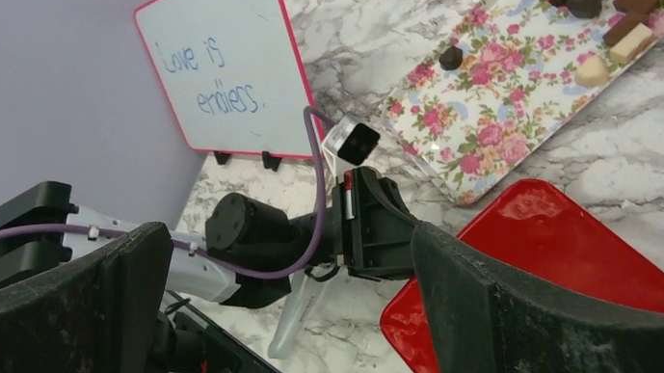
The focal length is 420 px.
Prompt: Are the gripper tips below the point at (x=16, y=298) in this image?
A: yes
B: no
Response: B

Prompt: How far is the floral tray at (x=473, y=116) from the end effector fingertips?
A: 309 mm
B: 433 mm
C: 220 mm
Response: B

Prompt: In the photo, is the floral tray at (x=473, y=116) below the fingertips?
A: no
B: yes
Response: A

